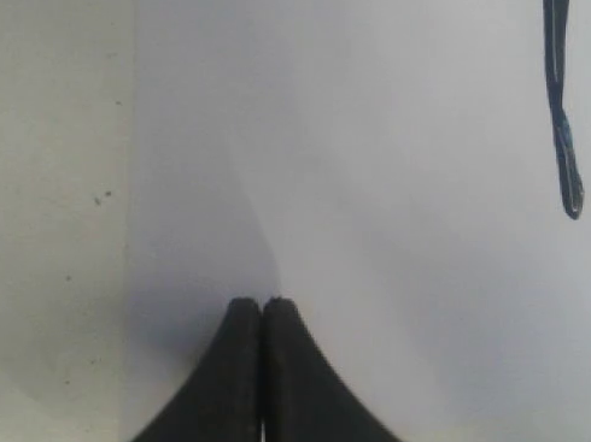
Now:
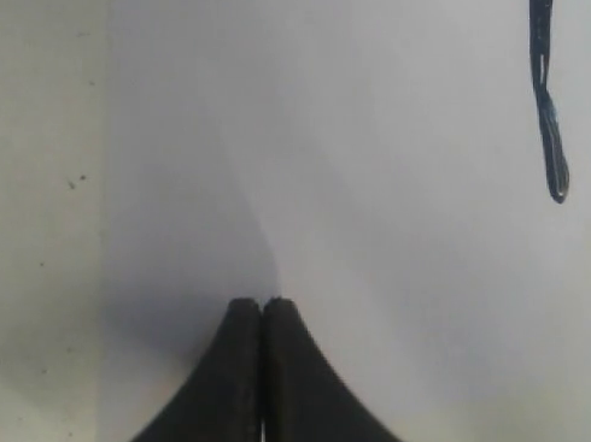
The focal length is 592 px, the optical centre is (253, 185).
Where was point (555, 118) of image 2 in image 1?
[569, 135]
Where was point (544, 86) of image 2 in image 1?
[559, 104]
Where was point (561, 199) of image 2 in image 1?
[575, 215]
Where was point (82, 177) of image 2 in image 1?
[107, 193]
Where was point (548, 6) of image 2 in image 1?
[563, 25]
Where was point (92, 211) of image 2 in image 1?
[115, 226]
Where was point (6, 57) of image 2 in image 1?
[36, 77]
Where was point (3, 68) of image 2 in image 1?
[33, 88]
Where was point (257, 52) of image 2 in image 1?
[277, 71]
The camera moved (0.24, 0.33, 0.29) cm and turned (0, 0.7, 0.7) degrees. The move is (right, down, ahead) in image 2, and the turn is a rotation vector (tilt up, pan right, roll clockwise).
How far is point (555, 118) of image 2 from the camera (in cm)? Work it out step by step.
Same point in image 1: (569, 135)
Lens distortion: small
With the camera's turn undone = (569, 135) rotated by (0, -0.7, -0.7) degrees = (559, 132)
Disparity in y = 132 - 118 = 14 px
Pixels from centre = 132 - 185 = -53 px
Depth = (focal length * move down - pixels from centre * move ahead) / disparity = (592 * 0.33 - (-53) * 0.29) / 14 = (195.36 - (-15.37)) / 14 = 210.73 / 14 = 15.1 cm
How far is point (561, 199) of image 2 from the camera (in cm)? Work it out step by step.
Same point in image 1: (575, 215)
Lens distortion: small
With the camera's turn undone = (575, 215) rotated by (0, -0.7, -0.7) degrees = (566, 211)
Disparity in y = 211 - 199 = 12 px
Pixels from centre = 211 - 185 = 26 px
Depth = (focal length * move down - pixels from centre * move ahead) / disparity = (592 * 0.33 - 26 * 0.29) / 12 = (195.36 - 7.54) / 12 = 187.82 / 12 = 15.7 cm
